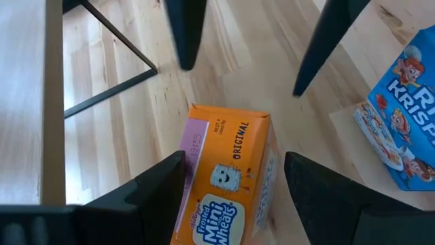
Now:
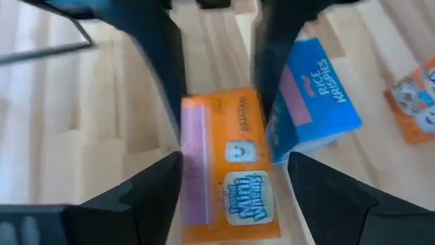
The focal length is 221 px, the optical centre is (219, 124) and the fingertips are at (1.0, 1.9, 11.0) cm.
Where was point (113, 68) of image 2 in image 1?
[182, 91]
